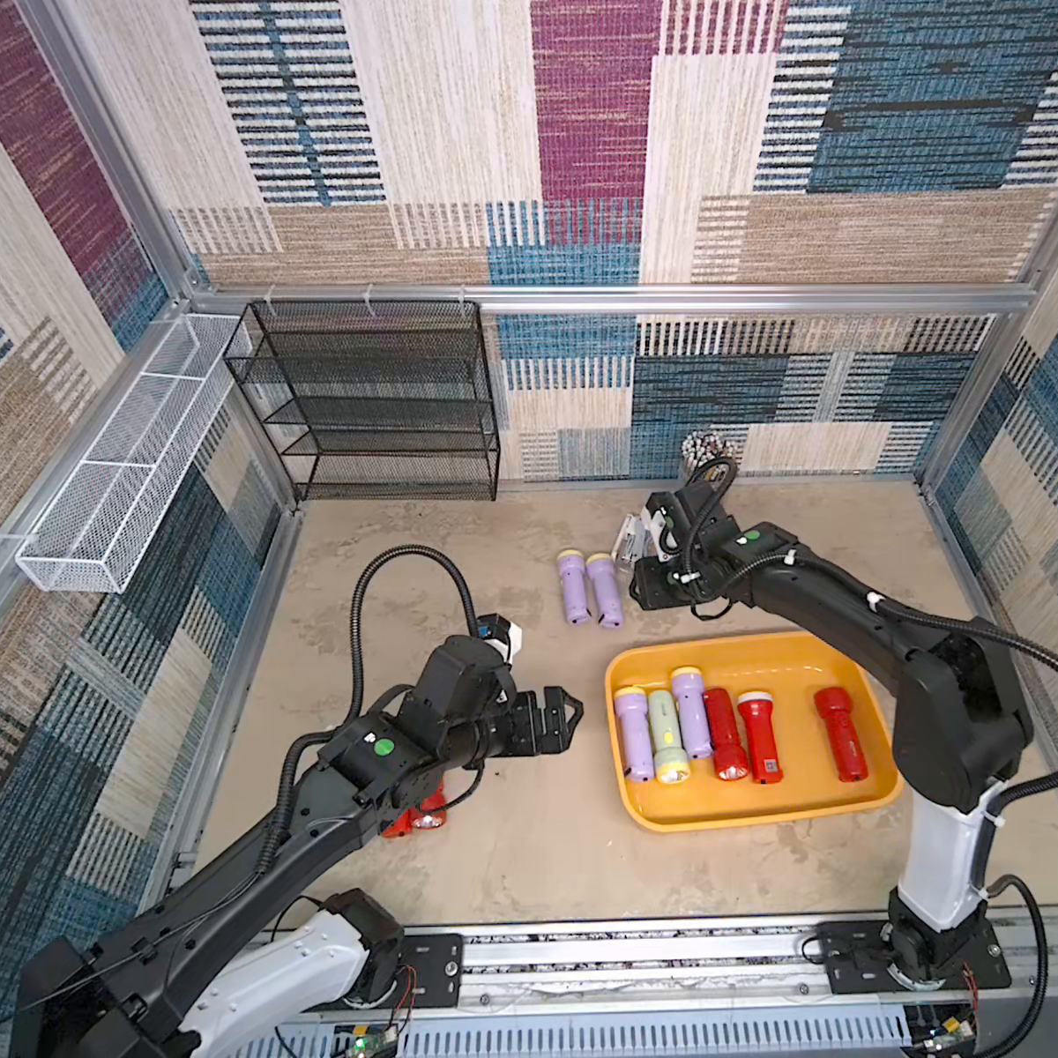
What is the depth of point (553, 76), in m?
0.75
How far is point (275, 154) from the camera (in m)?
0.81
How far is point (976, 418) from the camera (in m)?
1.12
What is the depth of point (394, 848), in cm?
83.8
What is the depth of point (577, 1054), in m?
0.71
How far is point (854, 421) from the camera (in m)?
1.18
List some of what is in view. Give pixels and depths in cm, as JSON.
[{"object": "black mesh shelf rack", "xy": [358, 394], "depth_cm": 111.0}]
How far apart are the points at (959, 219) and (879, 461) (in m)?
0.44
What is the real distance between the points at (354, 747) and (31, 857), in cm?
43.9
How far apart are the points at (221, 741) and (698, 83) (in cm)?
107.4
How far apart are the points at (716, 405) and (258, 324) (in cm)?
71.8
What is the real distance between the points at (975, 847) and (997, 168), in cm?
80.9
